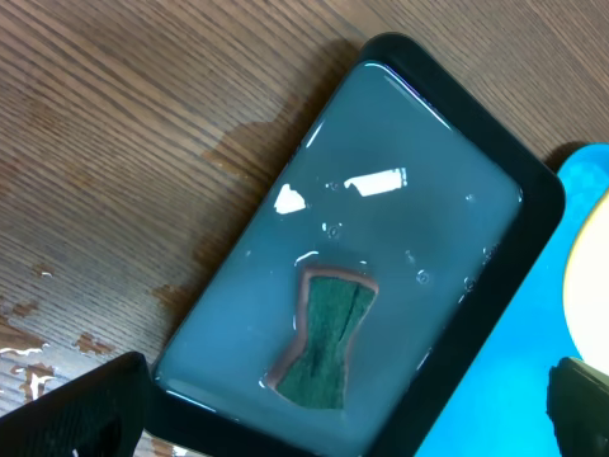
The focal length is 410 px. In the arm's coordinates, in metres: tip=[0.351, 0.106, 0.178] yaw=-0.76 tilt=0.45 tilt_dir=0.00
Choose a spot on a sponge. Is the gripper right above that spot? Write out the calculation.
Sponge: at (322, 333)
Going straight down, the gripper lands at: (256, 241)
Error right in the picture ≈ 0.039 m
Error up in the picture ≈ -0.058 m
Picture right, in the arm's axes = (cos(yaw), sin(yaw)) = (cos(-0.76), sin(-0.76)) = (0.725, -0.689)
Picture up, in the arm's axes = (-sin(yaw), cos(yaw)) = (0.689, 0.725)
Move = error right × picture right + error up × picture up = 0.039 × (0.725, -0.689) + (-0.058) × (0.689, 0.725) = (-0.012, -0.069) m
New position = tip + move = (0.351, 0.106) + (-0.012, -0.069) = (0.339, 0.037) m
Distance to move = √((-0.012)² + (-0.069)²) = 0.070 m
Lined up (within 0.02 m)? 0.070 ≥ 0.02, so no
